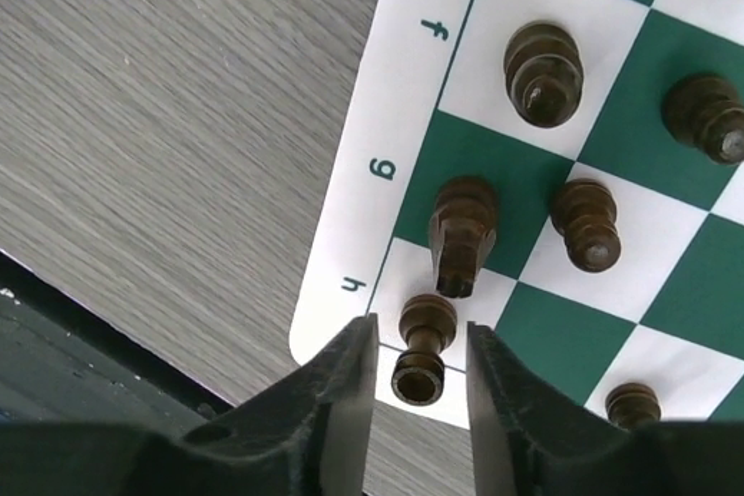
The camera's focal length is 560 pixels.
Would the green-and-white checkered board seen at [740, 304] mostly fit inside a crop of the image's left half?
no
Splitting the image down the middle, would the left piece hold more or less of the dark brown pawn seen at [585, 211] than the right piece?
less
